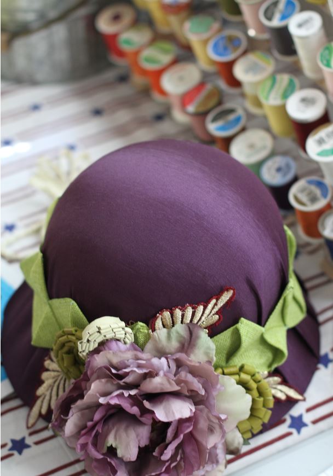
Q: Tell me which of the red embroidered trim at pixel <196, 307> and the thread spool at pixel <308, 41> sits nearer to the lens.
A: The red embroidered trim is closer to the camera.
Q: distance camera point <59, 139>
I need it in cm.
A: It's about 83 cm away.
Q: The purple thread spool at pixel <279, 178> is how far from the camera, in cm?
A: It's about 73 cm away.
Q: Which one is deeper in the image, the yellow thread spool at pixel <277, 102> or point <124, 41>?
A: Point <124, 41>, I'd say.
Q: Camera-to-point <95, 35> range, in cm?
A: Somewhere near 86 cm.
